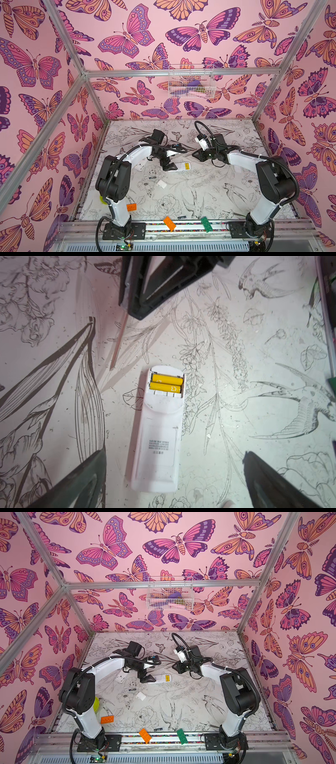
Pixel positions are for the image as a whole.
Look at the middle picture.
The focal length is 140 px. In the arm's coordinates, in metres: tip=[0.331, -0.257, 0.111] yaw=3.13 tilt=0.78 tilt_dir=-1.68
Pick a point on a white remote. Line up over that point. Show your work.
White remote: pixel (157, 441)
Going straight down, the gripper lands at: (165, 445)
Error right in the image ≈ -0.010 m
Error up in the image ≈ 0.005 m
Image right, in the arm's axes = (cos(yaw), sin(yaw)) = (cos(3.13), sin(3.13)) = (-1.000, 0.012)
Image up, in the arm's axes = (-sin(yaw), cos(yaw)) = (-0.012, -1.000)
Move = error right × image right + error up × image up = -0.010 × (-1.000, 0.012) + 0.005 × (-0.012, -1.000) = (0.010, -0.005) m
Target = tip + move = (0.331, -0.257) + (0.010, -0.005) = (0.341, -0.262) m
Length of the move = √(0.010² + (-0.005)²) = 0.011 m
Lined up before the move (within 0.02 m)? 0.011 < 0.02, so yes
